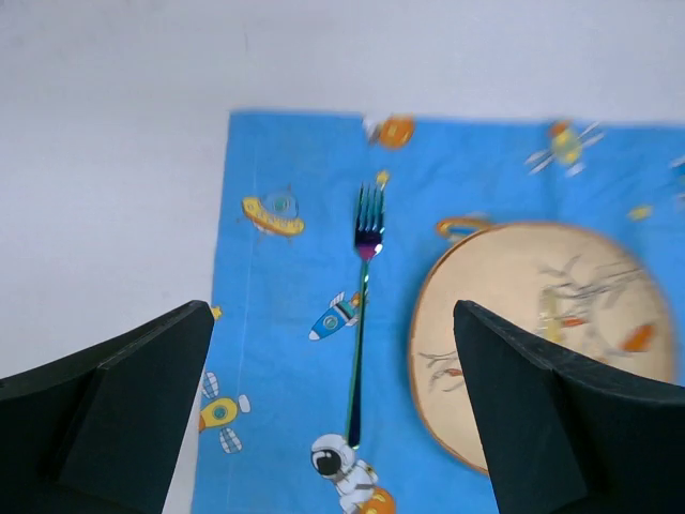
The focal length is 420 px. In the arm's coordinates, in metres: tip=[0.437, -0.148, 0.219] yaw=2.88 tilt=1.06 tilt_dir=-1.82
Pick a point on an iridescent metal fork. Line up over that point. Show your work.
Iridescent metal fork: pixel (361, 321)
Spot straight below the gripper: (346, 323)
Error right in the image ≈ 0.012 m
Error up in the image ≈ 0.001 m
Image right, in the arm's axes = (cos(yaw), sin(yaw)) = (cos(2.88), sin(2.88)) = (-0.966, 0.259)
Image up, in the arm's axes = (-sin(yaw), cos(yaw)) = (-0.259, -0.966)
Move = error right · image right + error up · image up = 0.012 · (-0.966, 0.259) + 0.001 · (-0.259, -0.966) = (-0.012, 0.002) m
New position = tip + move = (0.437, -0.148) + (-0.012, 0.002) = (0.425, -0.146) m
Length of the move = √((-0.012)² + 0.002²) = 0.012 m
Lined up before moving (within 0.02 m)? 0.012 < 0.02, so yes
